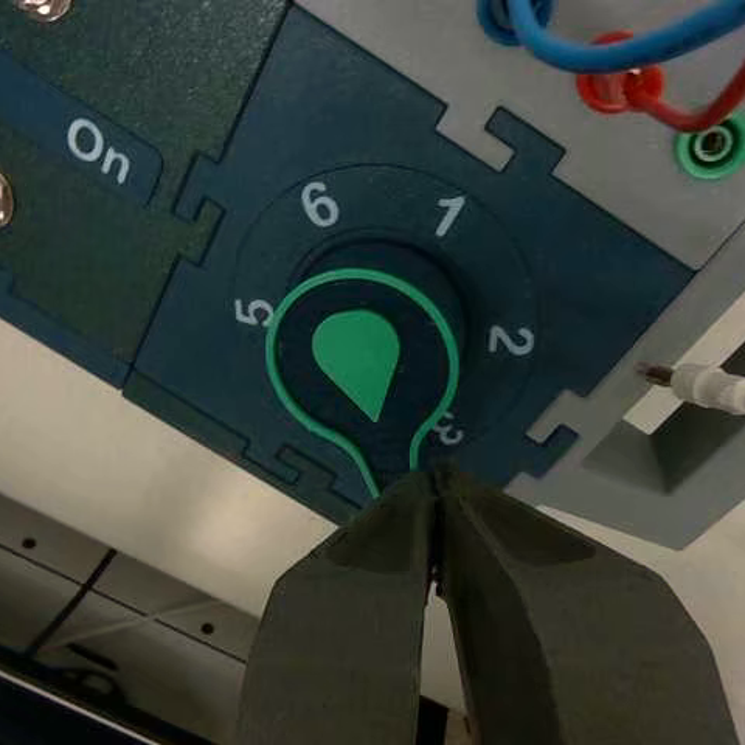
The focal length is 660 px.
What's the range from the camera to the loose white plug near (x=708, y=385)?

0.122 metres

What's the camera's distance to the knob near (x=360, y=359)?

0.138 metres

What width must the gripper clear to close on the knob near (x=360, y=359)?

0.045 metres

